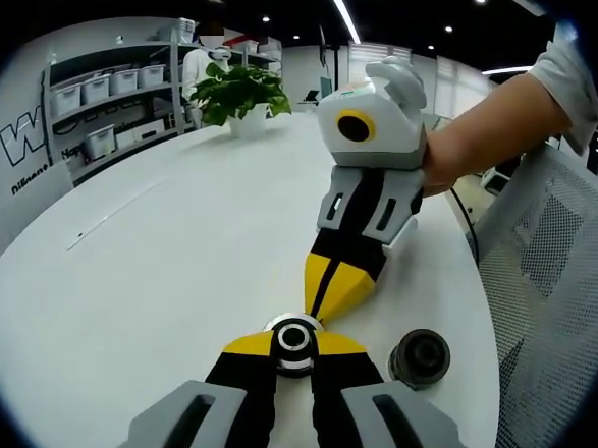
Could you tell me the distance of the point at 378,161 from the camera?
14.7cm

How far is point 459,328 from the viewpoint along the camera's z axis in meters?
0.127

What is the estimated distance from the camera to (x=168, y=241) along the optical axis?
0.226 meters

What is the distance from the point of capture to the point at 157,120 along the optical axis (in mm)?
1881

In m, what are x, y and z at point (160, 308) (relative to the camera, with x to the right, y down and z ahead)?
(-0.121, 0.071, 0.149)

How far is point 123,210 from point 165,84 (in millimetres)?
2162

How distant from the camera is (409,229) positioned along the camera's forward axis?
0.422 feet

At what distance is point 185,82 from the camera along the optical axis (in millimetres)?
1166

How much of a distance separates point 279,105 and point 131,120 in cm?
241.4

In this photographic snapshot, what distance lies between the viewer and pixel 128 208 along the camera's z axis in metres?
0.308

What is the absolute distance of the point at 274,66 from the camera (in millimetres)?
3605

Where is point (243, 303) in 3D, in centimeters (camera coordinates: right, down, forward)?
(-4.4, 6.3, 16.0)

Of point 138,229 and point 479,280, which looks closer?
point 479,280

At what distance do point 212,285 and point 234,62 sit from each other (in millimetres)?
3907

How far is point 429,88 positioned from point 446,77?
0.583 metres

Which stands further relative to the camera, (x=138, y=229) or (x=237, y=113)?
(x=237, y=113)

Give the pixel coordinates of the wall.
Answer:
(24,138)
